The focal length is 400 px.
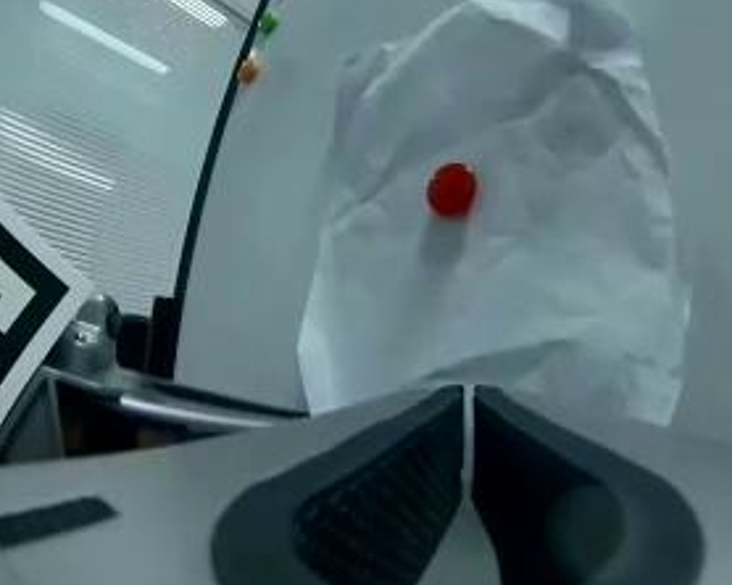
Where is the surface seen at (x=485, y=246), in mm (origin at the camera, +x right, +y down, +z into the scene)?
(59, -22, 191)

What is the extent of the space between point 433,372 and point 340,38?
11.32 inches

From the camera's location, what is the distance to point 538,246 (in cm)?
17.1

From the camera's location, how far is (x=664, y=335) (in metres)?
0.130

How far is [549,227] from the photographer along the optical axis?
0.554ft

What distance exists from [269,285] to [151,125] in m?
1.522

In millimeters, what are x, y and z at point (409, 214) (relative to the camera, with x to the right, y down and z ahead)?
(24, -44, 226)

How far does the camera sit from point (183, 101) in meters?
1.505

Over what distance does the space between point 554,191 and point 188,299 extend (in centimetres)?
35.1

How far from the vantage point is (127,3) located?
1.238m

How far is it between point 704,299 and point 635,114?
9.1 cm

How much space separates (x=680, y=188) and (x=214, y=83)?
6.050 ft

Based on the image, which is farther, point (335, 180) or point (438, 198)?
point (335, 180)

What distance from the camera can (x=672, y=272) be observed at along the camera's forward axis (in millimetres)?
130

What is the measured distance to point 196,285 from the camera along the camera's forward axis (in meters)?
0.387

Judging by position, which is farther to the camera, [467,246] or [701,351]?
[467,246]

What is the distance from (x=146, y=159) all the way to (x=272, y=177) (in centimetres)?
144.1

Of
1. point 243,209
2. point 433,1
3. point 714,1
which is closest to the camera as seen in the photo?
point 714,1

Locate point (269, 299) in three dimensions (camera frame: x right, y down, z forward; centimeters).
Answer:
(-7.1, 0.6, 30.5)

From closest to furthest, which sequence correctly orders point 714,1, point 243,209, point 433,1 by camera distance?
point 714,1 < point 433,1 < point 243,209

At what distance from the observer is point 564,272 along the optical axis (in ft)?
0.529

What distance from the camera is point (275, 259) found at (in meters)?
0.308

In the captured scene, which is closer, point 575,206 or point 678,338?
point 678,338
